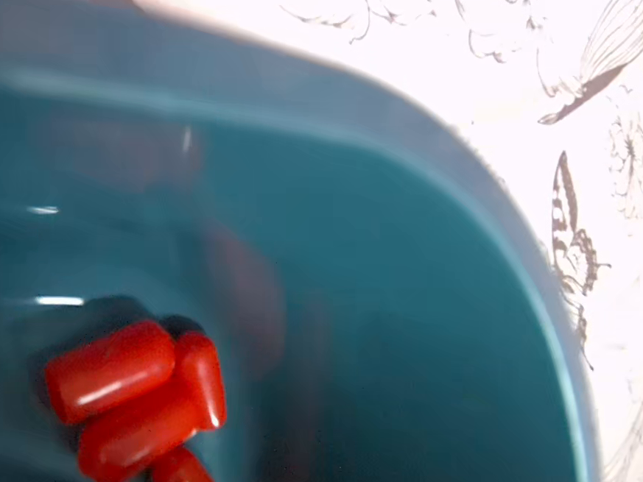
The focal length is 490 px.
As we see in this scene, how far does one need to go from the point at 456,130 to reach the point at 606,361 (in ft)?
0.48

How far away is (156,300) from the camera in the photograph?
8.9 centimetres

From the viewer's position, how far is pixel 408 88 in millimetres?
151

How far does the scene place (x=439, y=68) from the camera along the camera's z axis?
0.16 metres

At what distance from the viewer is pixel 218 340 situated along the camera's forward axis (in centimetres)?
9.8

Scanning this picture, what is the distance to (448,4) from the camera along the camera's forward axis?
166 millimetres

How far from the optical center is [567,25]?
223mm

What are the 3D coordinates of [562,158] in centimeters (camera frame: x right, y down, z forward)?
(8.5, -2.7, 22.0)

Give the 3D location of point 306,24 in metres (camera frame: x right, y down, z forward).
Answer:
(-0.005, -0.046, 0.123)

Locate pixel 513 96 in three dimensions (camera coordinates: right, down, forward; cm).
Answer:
(5.9, -4.3, 19.3)

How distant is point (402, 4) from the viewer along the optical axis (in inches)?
5.90

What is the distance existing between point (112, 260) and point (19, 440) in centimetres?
3.3

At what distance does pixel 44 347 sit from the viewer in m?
0.07

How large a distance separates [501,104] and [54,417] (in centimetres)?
16.5

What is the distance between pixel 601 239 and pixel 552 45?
0.08 meters

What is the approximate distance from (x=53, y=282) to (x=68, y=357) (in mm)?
12

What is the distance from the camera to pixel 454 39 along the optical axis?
0.551 feet

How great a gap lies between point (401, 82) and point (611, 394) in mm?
182
